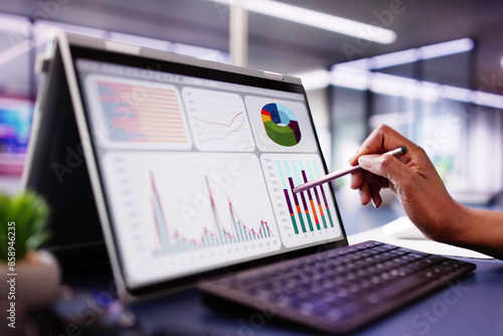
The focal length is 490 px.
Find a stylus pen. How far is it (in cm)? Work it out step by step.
Position in the image: (341, 172)
Opposite edges: (293, 190), (405, 148)
Size in pixels = sqrt((405 - 293)**2 + (190 - 148)**2) = 120 px
Actual size ~ 13.5 cm
Depth = focal length * actual size / size in pixels = 490 * 13.5 / 120 = 55.1 cm
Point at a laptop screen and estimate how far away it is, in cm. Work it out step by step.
Position in the image: (201, 166)
Opposite edges: (80, 92), (344, 240)
Size in pixels = sqrt((344 - 80)**2 + (240 - 92)**2) = 303 px
Actual size ~ 27.9 cm
Depth = focal length * actual size / size in pixels = 490 * 27.9 / 303 = 45.1 cm
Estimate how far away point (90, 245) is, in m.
0.492
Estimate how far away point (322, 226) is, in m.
0.553
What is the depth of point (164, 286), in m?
0.393
